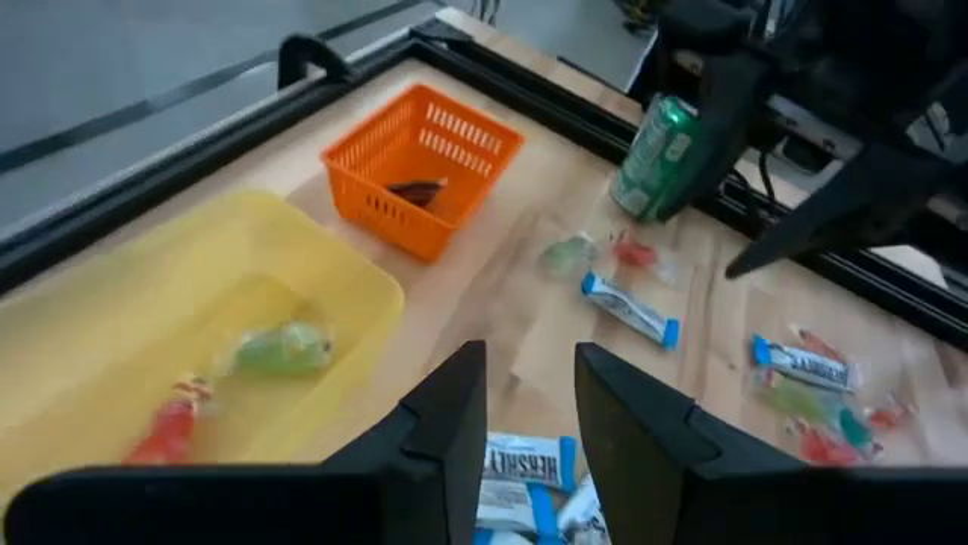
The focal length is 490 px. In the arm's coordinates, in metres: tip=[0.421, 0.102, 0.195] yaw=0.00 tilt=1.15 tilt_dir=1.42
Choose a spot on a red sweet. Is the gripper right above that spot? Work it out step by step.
Red sweet: at (171, 417)
Spot straight below the gripper: below the image
Gap right in the image ≈ -0.123 m
Gap up in the image ≈ 0.057 m
Image right, in the arm's axes = (cos(yaw), sin(yaw)) = (cos(0.00), sin(0.00)) = (1.000, 0.000)
Image up, in the arm's axes = (-sin(yaw), cos(yaw)) = (0.000, 1.000)
Move = gap right × image right + gap up × image up = -0.123 × (1.000, 0.000) + 0.057 × (0.000, 1.000) = (-0.123, 0.057) m
Goal = tip + move = (0.421, 0.102) + (-0.123, 0.057) = (0.298, 0.159) m
Distance to move = √((-0.123)² + 0.057²) = 0.136 m
Lined up (within 0.02 m)? 0.136 ≥ 0.02, so no
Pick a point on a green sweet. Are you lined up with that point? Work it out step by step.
Green sweet: at (283, 348)
Spot straight below the gripper: below the image
Gap right in the image ≈ -0.082 m
Gap up in the image ≈ 0.106 m
Image right, in the arm's axes = (cos(yaw), sin(yaw)) = (cos(0.00), sin(0.00)) = (1.000, 0.000)
Image up, in the arm's axes = (-sin(yaw), cos(yaw)) = (0.000, 1.000)
Move = gap right × image right + gap up × image up = -0.082 × (1.000, 0.000) + 0.106 × (0.000, 1.000) = (-0.082, 0.106) m
Goal = tip + move = (0.421, 0.102) + (-0.082, 0.106) = (0.339, 0.208) m
Distance to move = √((-0.082)² + 0.106²) = 0.134 m
Lined up (within 0.02 m)? 0.134 ≥ 0.02, so no
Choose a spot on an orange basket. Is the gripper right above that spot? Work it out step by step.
Orange basket: at (425, 158)
Spot straight below the gripper: below the image
Gap right in the image ≈ -0.018 m
Gap up in the image ≈ 0.340 m
Image right, in the arm's axes = (cos(yaw), sin(yaw)) = (cos(0.00), sin(0.00)) = (1.000, 0.000)
Image up, in the arm's axes = (-sin(yaw), cos(yaw)) = (0.000, 1.000)
Move = gap right × image right + gap up × image up = -0.018 × (1.000, 0.000) + 0.340 × (0.000, 1.000) = (-0.018, 0.340) m
Goal = tip + move = (0.421, 0.102) + (-0.018, 0.340) = (0.403, 0.442) m
Distance to move = √((-0.018)² + 0.340²) = 0.340 m
Lined up (within 0.02 m)? 0.340 ≥ 0.02, so no
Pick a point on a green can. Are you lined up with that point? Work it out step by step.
Green can: at (661, 150)
Spot straight below the gripper: below the image
Gap right in the image ≈ 0.184 m
Gap up in the image ≈ 0.328 m
Image right, in the arm's axes = (cos(yaw), sin(yaw)) = (cos(0.00), sin(0.00)) = (1.000, 0.000)
Image up, in the arm's axes = (-sin(yaw), cos(yaw)) = (0.000, 1.000)
Move = gap right × image right + gap up × image up = 0.184 × (1.000, 0.000) + 0.328 × (0.000, 1.000) = (0.184, 0.328) m
Goal = tip + move = (0.421, 0.102) + (0.184, 0.328) = (0.605, 0.430) m
Distance to move = √(0.184² + 0.328²) = 0.376 m
Lined up (within 0.02 m)? 0.376 ≥ 0.02, so no
